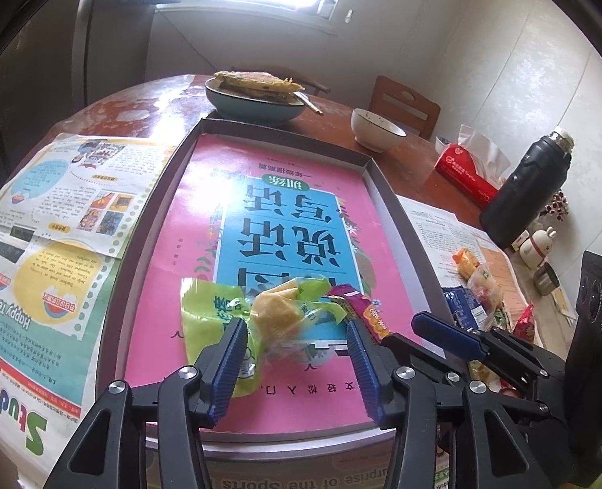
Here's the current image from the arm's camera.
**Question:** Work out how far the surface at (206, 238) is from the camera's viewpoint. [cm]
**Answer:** Depth: 18.0 centimetres.

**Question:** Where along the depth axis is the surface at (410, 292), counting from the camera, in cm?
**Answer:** Maybe 20.9 centimetres.

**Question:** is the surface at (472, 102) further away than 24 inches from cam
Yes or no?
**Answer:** Yes

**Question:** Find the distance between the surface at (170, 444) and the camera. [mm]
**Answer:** 42 millimetres from the camera.

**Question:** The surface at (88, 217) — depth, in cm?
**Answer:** Its depth is about 16.2 centimetres.

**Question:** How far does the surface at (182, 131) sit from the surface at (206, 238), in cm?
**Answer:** Around 22.1 centimetres, point to point.

